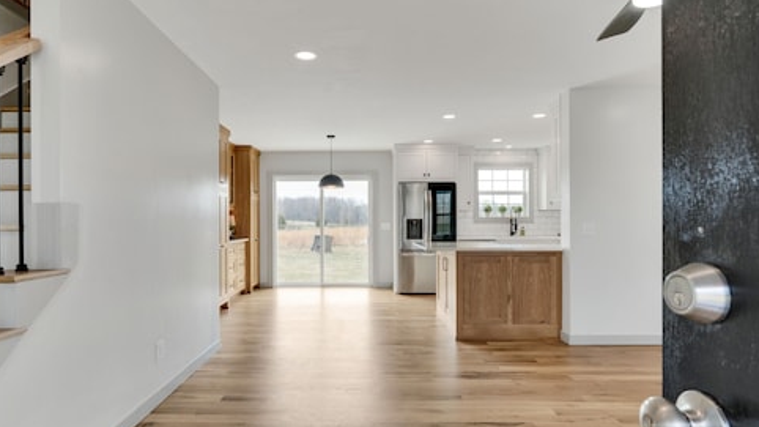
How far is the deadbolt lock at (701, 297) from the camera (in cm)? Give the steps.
Edge pixels: (662, 294), (732, 294)
True span ≈ 6.7 cm
Apparent span = 732 − 662 = 70 px
Focal length ≈ 530 px
Depth = focal length × true span / apparent span = 530 × 6.7 / 70 = 50.7 cm
